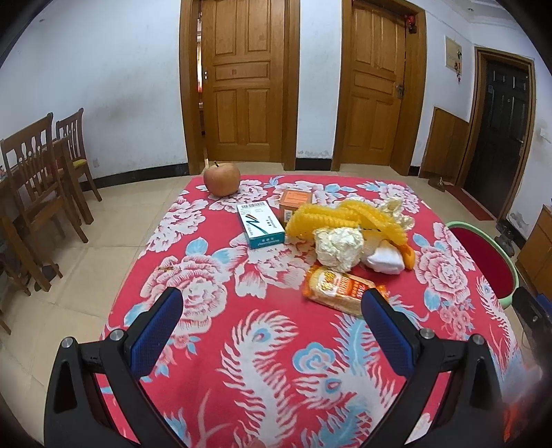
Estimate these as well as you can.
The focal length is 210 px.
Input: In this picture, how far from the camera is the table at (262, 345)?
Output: 17.6 centimetres
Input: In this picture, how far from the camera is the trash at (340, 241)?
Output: 21.1 centimetres
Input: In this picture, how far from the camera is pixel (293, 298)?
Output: 22.0 centimetres
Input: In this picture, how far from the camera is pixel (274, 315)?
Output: 20.3 centimetres
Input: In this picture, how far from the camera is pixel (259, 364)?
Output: 16.0 centimetres
